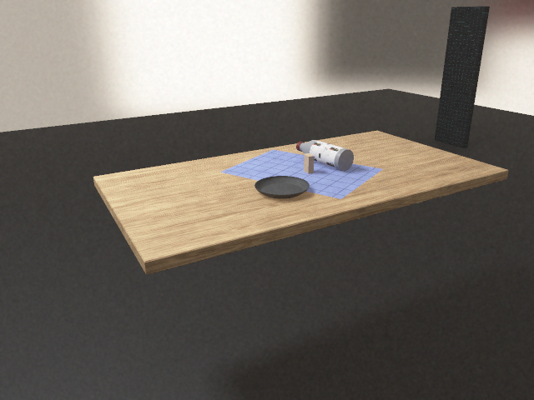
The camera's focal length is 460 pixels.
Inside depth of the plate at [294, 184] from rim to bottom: 1.5 centimetres
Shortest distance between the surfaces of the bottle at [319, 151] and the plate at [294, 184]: 14.1 centimetres
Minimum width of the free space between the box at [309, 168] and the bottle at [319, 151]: 4.3 centimetres
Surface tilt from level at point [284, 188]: 0°
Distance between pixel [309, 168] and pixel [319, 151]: 8.1 centimetres
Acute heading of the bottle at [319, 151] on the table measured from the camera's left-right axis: 52°
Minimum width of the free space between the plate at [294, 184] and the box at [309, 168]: 8.4 centimetres
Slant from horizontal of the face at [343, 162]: 90°
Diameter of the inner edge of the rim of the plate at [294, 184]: 13.7 centimetres
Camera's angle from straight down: 68°
